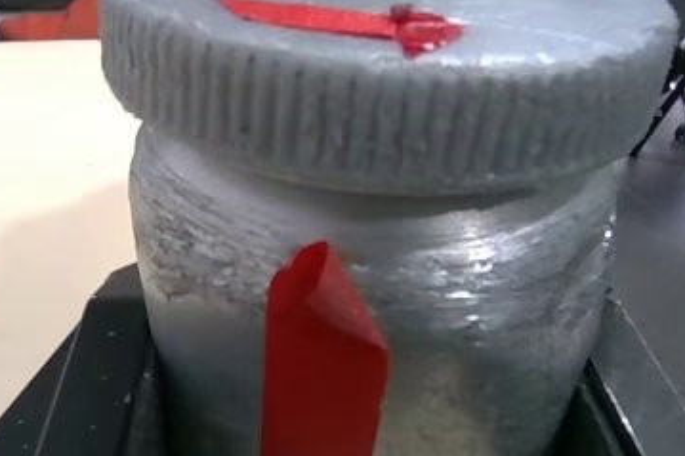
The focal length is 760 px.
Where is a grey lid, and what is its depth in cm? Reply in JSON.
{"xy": [540, 94], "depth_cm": 5.3}
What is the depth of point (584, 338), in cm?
6.5
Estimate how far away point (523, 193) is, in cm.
5.7
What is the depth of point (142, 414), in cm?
6.6
